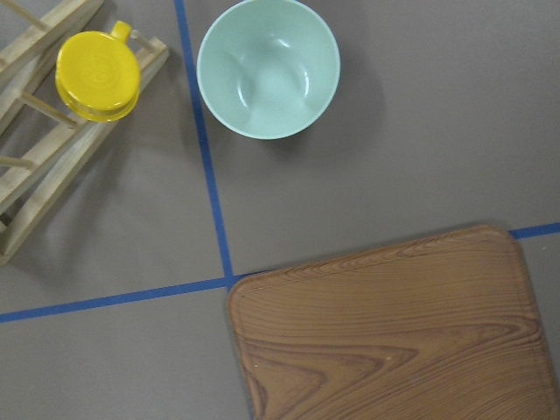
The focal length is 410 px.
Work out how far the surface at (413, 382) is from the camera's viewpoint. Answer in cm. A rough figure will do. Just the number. 41
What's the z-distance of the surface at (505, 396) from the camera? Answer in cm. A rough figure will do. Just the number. 40
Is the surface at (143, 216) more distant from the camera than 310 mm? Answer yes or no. Yes
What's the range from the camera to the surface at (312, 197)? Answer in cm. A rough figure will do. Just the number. 43
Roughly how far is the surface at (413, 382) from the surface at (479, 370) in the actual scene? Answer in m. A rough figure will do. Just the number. 0.06
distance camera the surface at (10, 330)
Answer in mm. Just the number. 466
